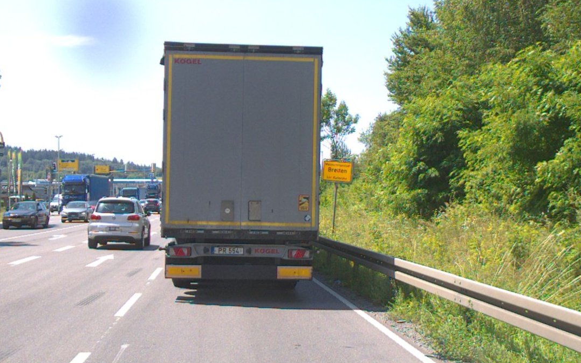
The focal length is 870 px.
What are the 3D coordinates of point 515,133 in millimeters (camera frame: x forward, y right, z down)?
(20375, 5207, -1053)

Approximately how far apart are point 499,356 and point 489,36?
1149 inches

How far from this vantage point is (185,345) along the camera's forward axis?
9551 mm

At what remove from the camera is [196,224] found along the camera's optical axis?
13695mm

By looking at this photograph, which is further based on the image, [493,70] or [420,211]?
[493,70]

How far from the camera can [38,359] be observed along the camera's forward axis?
28.0 ft

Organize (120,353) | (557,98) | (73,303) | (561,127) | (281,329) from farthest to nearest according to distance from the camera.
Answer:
(561,127) → (557,98) → (73,303) → (281,329) → (120,353)

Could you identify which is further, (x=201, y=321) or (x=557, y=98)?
(x=557, y=98)

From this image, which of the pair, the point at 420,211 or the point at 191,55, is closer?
the point at 191,55

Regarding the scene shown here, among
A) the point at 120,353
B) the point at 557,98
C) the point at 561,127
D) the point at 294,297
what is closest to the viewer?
the point at 120,353

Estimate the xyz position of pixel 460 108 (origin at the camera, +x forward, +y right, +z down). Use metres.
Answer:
(28.66, 5.55, -2.26)

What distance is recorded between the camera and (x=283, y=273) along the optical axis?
45.6 ft

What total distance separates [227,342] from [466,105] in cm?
2069

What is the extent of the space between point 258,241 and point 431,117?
40.1 ft

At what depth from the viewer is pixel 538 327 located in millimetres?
7676

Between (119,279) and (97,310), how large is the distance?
528 cm

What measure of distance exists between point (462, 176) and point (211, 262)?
46.8 feet

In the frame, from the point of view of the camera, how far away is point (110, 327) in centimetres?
1087

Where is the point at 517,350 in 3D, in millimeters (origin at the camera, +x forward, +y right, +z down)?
(8728, 2259, 1608)

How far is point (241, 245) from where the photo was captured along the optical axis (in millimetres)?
17045

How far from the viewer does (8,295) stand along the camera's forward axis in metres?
14.2

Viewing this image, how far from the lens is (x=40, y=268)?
1971 centimetres

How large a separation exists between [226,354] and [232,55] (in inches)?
235
